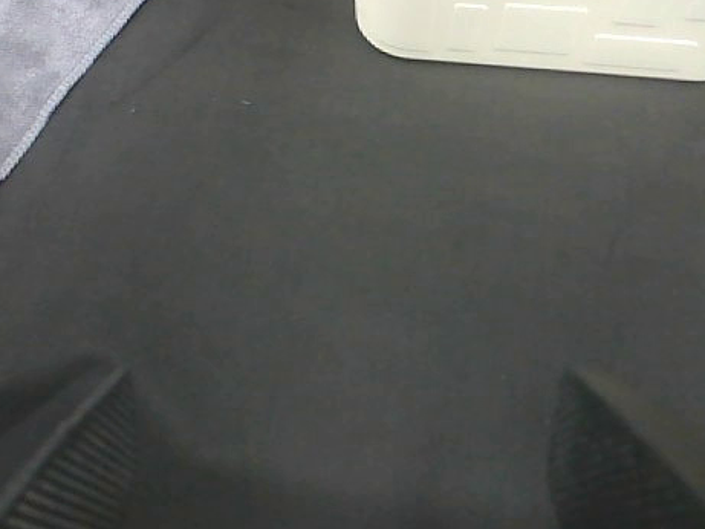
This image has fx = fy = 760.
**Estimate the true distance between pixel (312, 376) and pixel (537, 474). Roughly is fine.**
102mm.

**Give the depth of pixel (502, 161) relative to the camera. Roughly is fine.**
393mm.

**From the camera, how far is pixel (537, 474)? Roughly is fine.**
324mm.

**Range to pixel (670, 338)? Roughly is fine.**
352mm.

